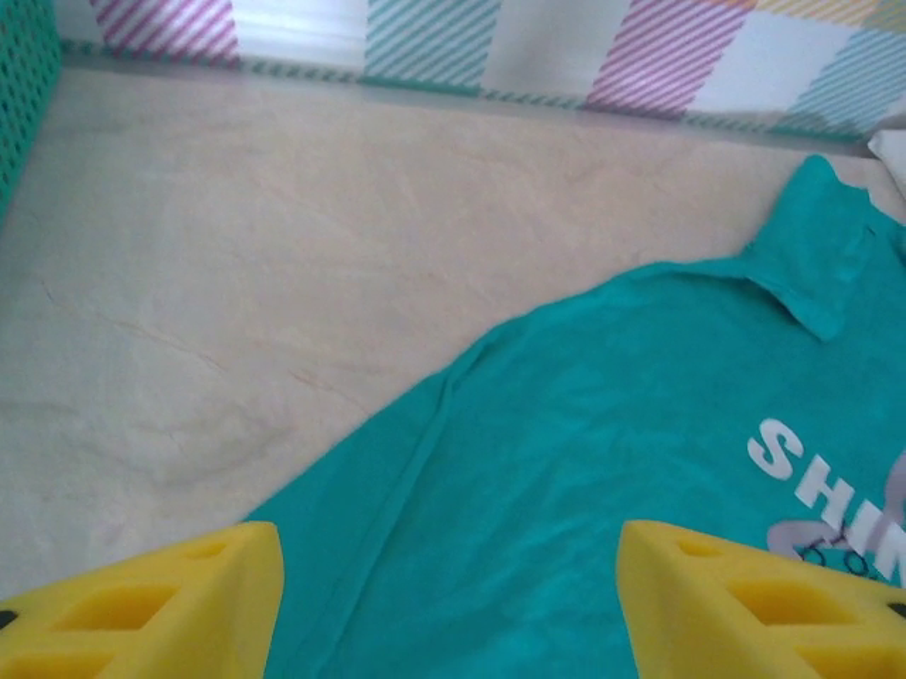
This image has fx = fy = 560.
Rotate the picture 90 degrees anticlockwise: which edge, bottom or top, is the basket at (30, 43) now closer to? Bottom.
In a per-half count of items, which half's total, right or left, does the basket at (30, 43) add to? Left.
